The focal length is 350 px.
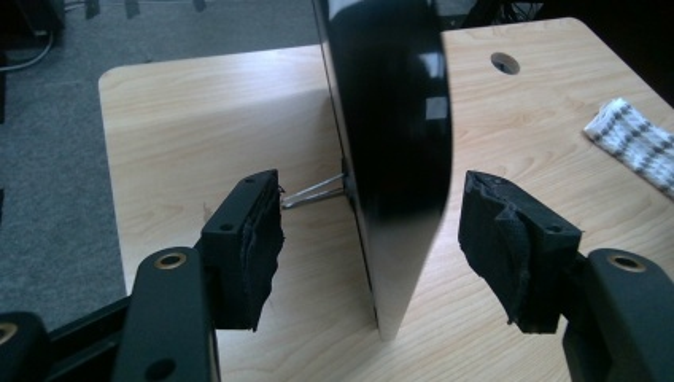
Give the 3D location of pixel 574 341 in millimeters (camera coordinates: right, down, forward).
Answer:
(47, 30, 68)

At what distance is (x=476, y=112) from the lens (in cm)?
46.4

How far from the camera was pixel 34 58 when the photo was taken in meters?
1.135

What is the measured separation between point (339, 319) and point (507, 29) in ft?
1.834

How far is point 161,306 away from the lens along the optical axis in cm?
5.8

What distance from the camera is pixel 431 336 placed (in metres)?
0.306

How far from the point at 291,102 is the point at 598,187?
402 millimetres

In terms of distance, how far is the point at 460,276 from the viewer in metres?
0.340

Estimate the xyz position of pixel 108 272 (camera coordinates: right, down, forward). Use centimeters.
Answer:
(-58.1, 20.8, 87.1)

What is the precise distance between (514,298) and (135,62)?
4.748ft

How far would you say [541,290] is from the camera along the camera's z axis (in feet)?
0.241

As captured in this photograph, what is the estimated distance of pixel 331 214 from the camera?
34.8 cm

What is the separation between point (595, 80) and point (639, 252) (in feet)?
1.001

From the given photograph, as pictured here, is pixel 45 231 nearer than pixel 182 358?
No

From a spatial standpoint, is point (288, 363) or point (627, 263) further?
point (288, 363)

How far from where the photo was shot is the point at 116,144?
0.341 m

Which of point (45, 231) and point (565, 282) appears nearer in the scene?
point (565, 282)
